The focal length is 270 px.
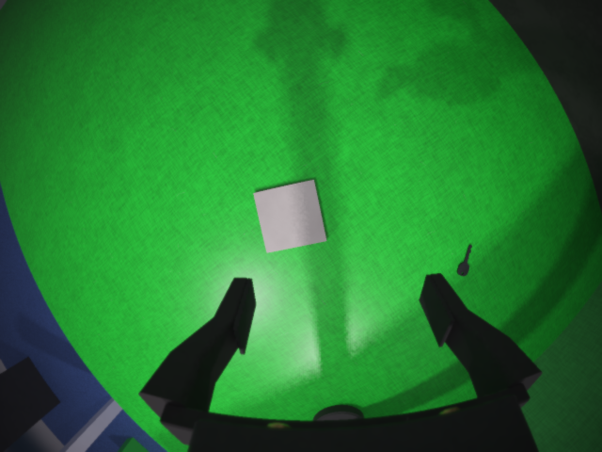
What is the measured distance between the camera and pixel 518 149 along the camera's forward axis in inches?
12.18

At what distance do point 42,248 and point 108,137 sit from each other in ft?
0.975

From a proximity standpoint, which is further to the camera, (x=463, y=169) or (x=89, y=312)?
(x=89, y=312)

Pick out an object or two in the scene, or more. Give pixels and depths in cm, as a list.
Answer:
- tile [290, 217]: 33.3 cm
- key [465, 265]: 33.0 cm

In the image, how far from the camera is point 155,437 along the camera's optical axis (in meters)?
0.411

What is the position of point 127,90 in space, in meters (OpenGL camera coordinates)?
(-0.280, 0.218, -0.333)

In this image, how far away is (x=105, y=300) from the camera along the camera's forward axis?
1.229ft

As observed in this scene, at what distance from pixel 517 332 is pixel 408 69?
0.468 meters

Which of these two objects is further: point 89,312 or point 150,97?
point 89,312

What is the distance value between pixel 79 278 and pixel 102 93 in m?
0.334

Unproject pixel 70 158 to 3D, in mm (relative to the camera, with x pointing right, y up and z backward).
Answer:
(-419, 122, -352)

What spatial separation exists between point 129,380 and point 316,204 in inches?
19.30

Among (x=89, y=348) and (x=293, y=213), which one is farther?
(x=89, y=348)

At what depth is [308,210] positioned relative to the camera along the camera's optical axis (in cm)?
33.1

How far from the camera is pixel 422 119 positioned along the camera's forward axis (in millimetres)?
317

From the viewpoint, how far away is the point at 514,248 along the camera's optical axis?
0.326 metres

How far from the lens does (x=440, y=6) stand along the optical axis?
0.952 ft

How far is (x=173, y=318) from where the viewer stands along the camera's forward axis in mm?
368
